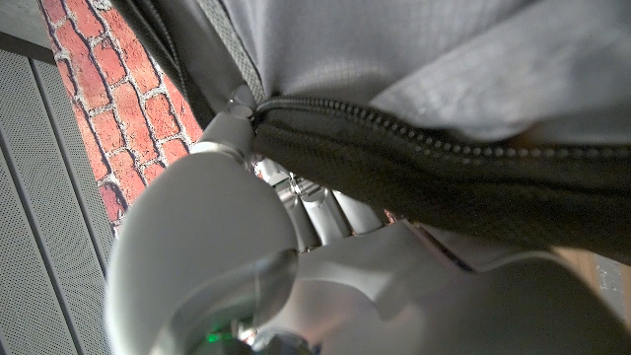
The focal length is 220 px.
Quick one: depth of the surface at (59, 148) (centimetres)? 107.6 centimeters
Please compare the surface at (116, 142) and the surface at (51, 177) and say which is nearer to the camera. the surface at (116, 142)
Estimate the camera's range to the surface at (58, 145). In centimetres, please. 107.5 centimeters
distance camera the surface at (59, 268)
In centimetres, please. 99.2 centimeters
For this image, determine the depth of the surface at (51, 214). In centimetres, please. 100.1 centimeters
